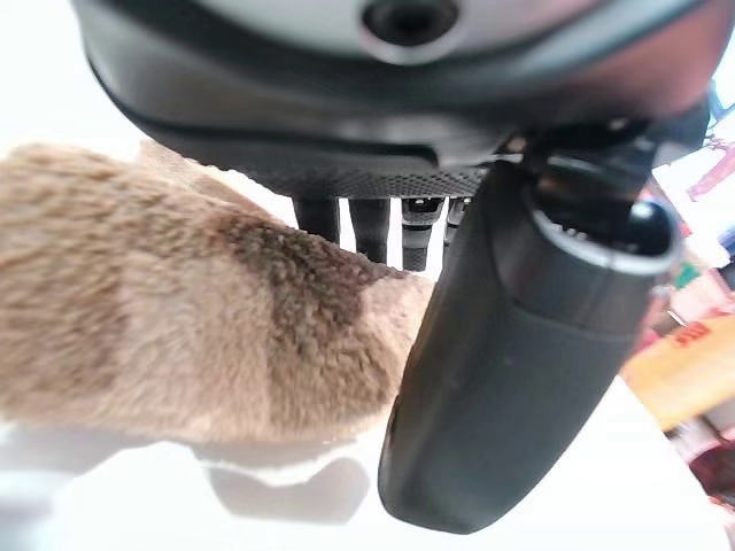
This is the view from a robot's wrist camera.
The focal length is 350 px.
Q: Can you see whether the spot at (x=364, y=352) or the spot at (x=284, y=173) is farther from the camera?
A: the spot at (x=364, y=352)
Q: Which is closer to where the photo was taken from, the spot at (x=458, y=311) or the spot at (x=247, y=503)?
A: the spot at (x=458, y=311)
Q: Between the spot at (x=124, y=285) and the spot at (x=585, y=350), which is nearer the lens?
A: the spot at (x=585, y=350)
Q: Give the depth of the spot at (x=117, y=281) relative to the camera.
A: roughly 9.0 centimeters
Q: dist the spot at (x=247, y=503) to the spot at (x=124, y=285)?
A: roughly 7.6 centimeters
